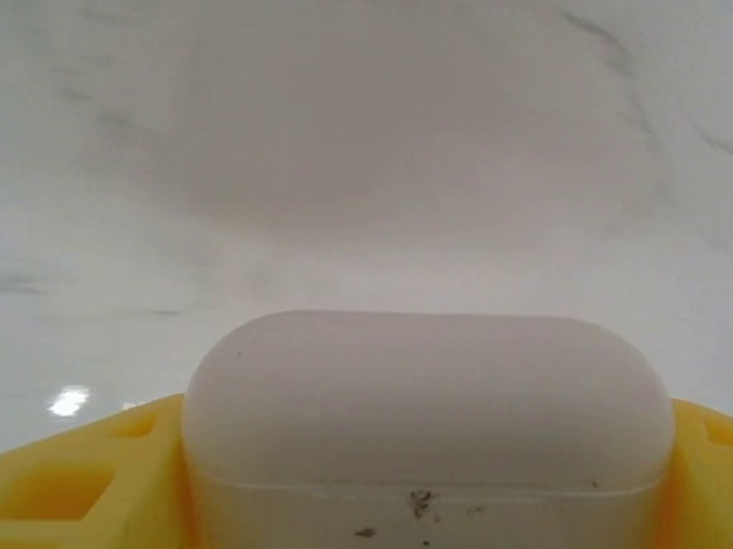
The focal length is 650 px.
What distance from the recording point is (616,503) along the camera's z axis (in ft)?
0.25

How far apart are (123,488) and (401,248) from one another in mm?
78

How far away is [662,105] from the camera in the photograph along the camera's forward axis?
5.21 inches

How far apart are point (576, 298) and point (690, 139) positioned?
1.68 inches

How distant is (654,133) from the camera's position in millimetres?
134

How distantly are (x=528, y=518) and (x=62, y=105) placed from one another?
0.11 m

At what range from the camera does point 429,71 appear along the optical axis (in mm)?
129

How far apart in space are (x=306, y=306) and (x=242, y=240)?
0.064 ft

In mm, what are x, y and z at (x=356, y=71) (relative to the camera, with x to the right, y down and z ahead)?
(-2, -41, 129)

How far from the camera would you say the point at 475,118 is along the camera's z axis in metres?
0.13

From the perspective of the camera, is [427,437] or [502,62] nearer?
[427,437]

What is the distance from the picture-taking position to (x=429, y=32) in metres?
0.13

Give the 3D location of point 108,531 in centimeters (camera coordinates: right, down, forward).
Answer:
(-2.6, 2.5, 6.8)

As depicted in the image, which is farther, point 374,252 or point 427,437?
point 374,252

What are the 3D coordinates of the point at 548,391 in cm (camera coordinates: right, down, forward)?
(2.2, 1.4, 7.7)

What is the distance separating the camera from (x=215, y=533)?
84 millimetres

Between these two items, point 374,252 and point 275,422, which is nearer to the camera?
point 275,422

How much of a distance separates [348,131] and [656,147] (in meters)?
0.07

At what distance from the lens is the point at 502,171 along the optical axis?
0.443 ft

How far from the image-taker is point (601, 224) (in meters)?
0.14

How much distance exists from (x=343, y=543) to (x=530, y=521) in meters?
0.02
